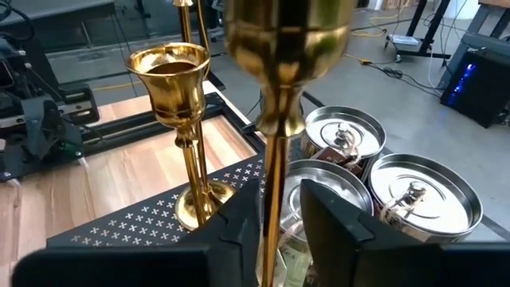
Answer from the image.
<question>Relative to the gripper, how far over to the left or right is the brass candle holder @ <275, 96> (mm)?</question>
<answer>About 6 mm left.</answer>
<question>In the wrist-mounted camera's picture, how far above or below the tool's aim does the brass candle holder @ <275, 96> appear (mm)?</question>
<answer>43 mm up.</answer>
